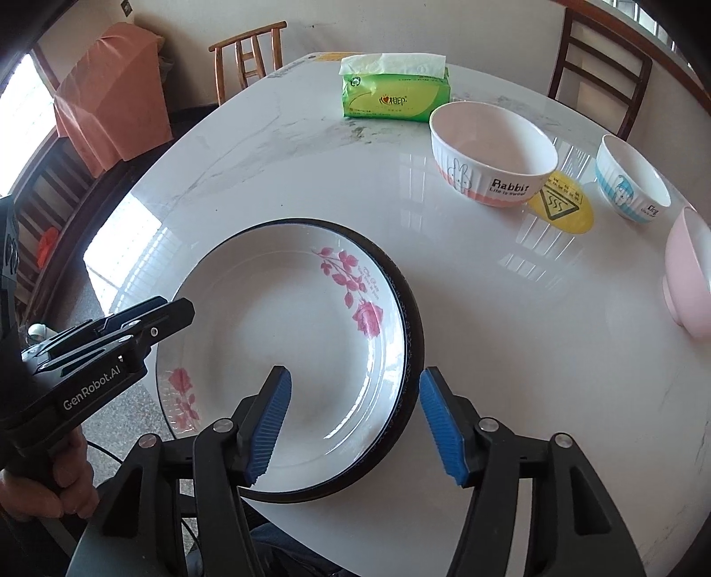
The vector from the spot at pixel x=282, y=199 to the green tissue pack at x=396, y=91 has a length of 18.2 centimeters.
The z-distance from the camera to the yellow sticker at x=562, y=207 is 20.8 centimeters.
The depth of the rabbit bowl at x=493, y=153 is 21.9 centimeters.
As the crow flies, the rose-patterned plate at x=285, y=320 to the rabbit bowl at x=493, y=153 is 25.0 centimeters.
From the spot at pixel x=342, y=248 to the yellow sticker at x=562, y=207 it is 23.3 centimeters.
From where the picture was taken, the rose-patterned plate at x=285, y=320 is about 18.8 centimeters away.
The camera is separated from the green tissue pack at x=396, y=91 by 24.2 centimeters.
